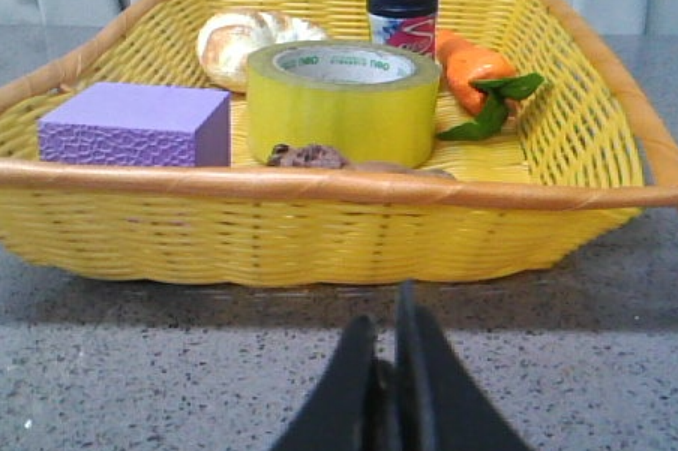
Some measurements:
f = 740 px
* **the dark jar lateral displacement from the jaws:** 0.9 cm to the right.
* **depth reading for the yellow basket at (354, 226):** 26.4 cm.
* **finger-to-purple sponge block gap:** 20.2 cm.
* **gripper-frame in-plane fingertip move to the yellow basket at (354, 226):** 1.2 cm to the left, 4.2 cm down.
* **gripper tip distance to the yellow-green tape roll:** 26.7 cm.
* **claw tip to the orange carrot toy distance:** 36.3 cm.
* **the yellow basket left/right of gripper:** Left.
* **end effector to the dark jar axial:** 38.3 cm.
